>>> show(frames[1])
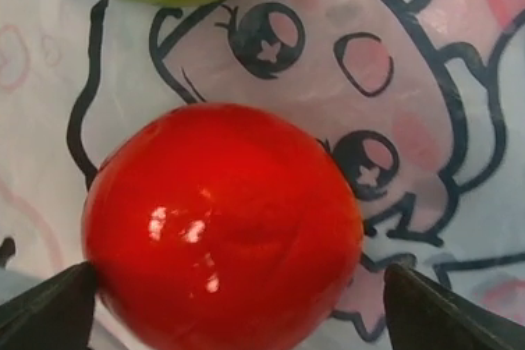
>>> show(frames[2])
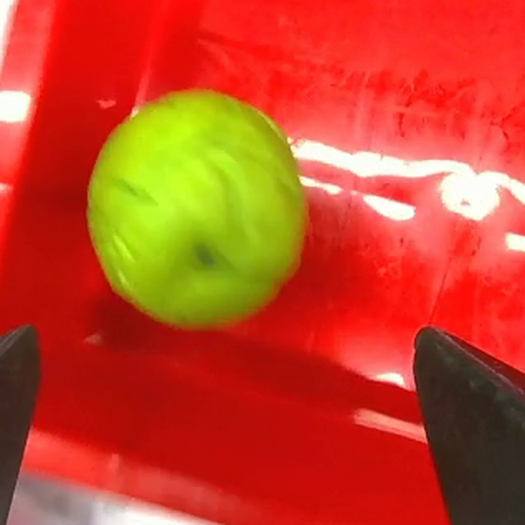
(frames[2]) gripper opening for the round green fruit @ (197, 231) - 64 mm
